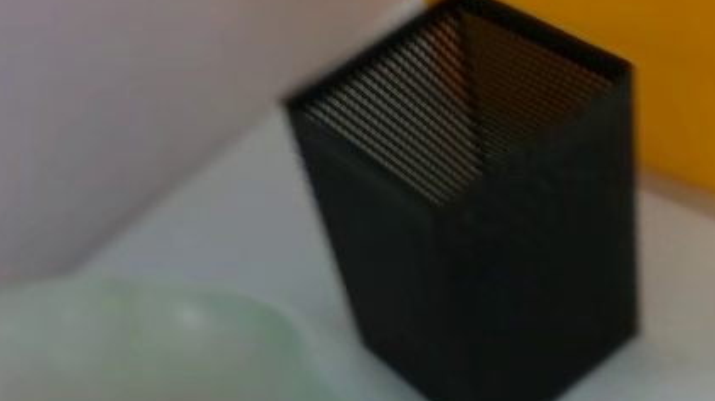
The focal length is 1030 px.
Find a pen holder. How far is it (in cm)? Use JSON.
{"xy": [483, 272], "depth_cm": 28.0}
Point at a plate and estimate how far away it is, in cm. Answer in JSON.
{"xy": [230, 374], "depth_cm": 33.3}
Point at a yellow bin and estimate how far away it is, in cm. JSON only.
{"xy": [686, 19], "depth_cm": 33.1}
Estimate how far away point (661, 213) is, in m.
0.383
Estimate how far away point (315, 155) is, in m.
0.295
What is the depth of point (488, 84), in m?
0.328
